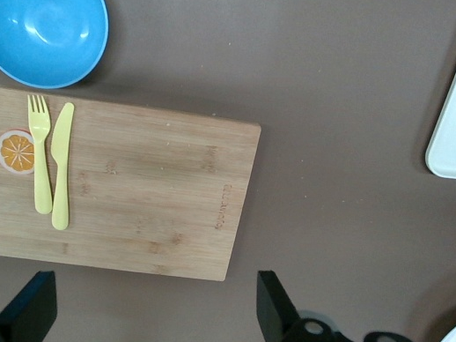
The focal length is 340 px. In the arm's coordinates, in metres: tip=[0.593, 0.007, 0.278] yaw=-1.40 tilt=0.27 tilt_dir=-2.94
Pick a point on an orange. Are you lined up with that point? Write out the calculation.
Orange: pixel (14, 145)
Going straight down, the gripper lands at: (167, 122)
Offset right in the picture: about -0.189 m
Offset up in the picture: about -0.022 m
Picture right, in the arm's axes = (cos(yaw), sin(yaw)) = (cos(-1.40), sin(-1.40)) = (0.170, -0.985)
Picture up, in the arm's axes = (-sin(yaw), cos(yaw)) = (0.985, 0.170)
Move = offset right * picture right + offset up * picture up = -0.189 * (0.170, -0.985) + (-0.022) * (0.985, 0.170) = (-0.054, 0.182) m
New position = tip + move = (0.593, 0.007) + (-0.054, 0.182) = (0.539, 0.189) m
Distance to move = sqrt((-0.054)^2 + 0.182^2) = 0.190 m
Lined up (within 0.02 m)? 0.190 >= 0.02, so no
